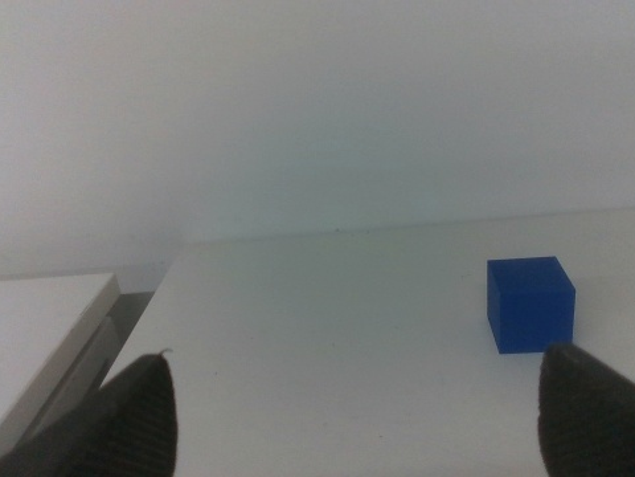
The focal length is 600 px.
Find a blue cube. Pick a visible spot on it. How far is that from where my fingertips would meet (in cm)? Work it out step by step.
Where the fingertips would meet: at (356, 395), depth ≈ 11.9 cm
Blue cube: at (529, 304), depth ≈ 40.0 cm
Ahead = object depth − fingertip depth = 40.0 − 11.9 = 28.1 cm
Right of the fingertips ≈ 12.4 cm
Down from the fingertips ≈ 1.2 cm
Total distance = √(ahead² + right² + down²) = √(28.1² + 12.4² + 1.2²) = 30.7 cm
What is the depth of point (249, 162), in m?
0.614
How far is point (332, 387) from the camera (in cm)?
41.1
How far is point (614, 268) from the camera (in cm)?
51.7
